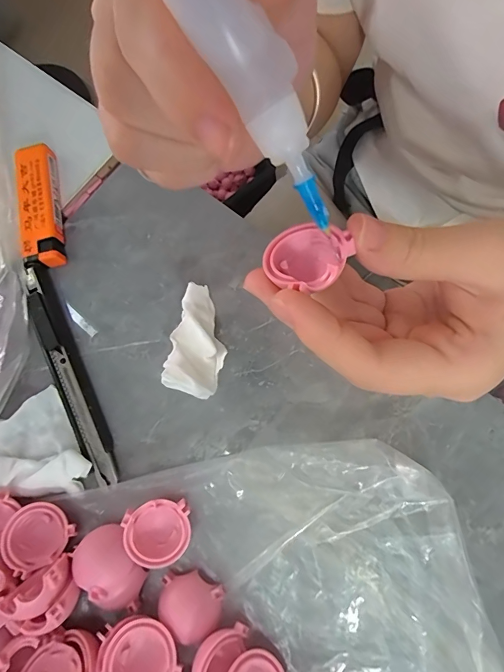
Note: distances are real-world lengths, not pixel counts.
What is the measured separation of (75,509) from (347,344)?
166 millimetres

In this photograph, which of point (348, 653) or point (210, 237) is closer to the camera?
point (348, 653)

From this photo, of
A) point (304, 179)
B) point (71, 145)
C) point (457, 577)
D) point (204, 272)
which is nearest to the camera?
point (304, 179)

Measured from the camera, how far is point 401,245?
0.134m

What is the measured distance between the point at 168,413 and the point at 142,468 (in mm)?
31

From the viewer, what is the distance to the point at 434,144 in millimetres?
263

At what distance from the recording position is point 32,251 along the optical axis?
0.221 metres

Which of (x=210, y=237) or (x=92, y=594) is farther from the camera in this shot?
(x=210, y=237)

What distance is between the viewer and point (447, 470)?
0.183 meters

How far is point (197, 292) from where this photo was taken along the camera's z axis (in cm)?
20.2

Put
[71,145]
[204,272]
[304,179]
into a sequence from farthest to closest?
1. [71,145]
2. [204,272]
3. [304,179]

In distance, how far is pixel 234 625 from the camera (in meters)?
0.171

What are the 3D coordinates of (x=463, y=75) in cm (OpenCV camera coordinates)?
(11.5, -14.2, 20.5)

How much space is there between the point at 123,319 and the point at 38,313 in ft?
0.149

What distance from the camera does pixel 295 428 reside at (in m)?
0.195

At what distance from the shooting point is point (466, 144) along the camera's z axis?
0.247 meters

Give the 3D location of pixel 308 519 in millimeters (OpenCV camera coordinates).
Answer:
(27, 86, 177)

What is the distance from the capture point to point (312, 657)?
0.552 ft

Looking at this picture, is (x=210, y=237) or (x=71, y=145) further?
(x=71, y=145)

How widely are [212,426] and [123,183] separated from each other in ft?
0.536

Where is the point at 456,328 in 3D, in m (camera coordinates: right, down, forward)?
(0.074, -0.003, 0.136)

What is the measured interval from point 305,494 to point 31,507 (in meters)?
0.135

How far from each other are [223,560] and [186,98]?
7.51 inches
